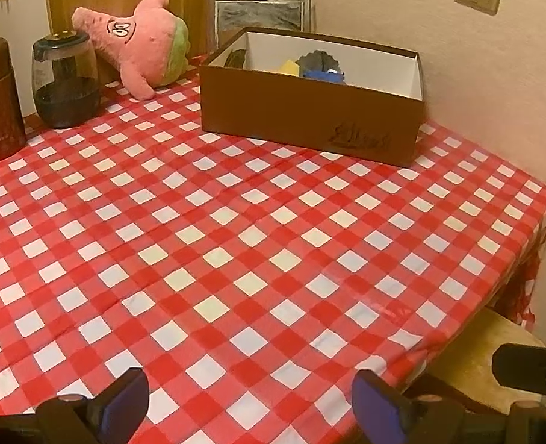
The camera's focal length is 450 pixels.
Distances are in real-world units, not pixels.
The estimated distance from point [447, 292] to point [327, 52] is 54.2 centimetres.
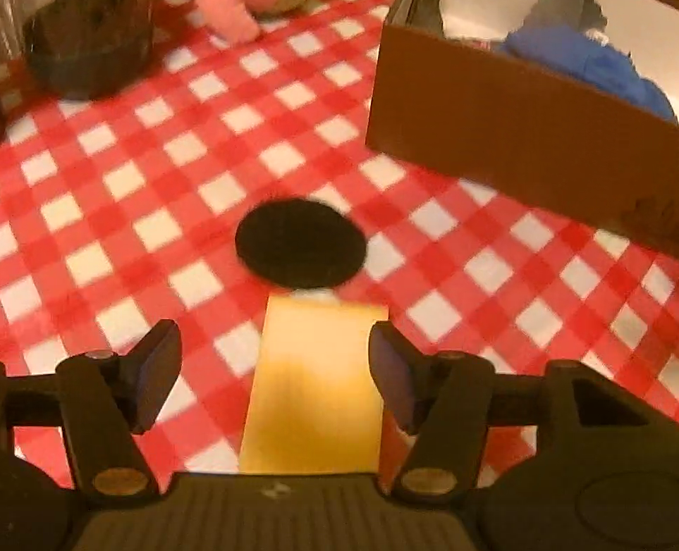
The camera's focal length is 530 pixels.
The estimated distance from point [215, 402] to point [168, 20] is 40.0 centimetres.
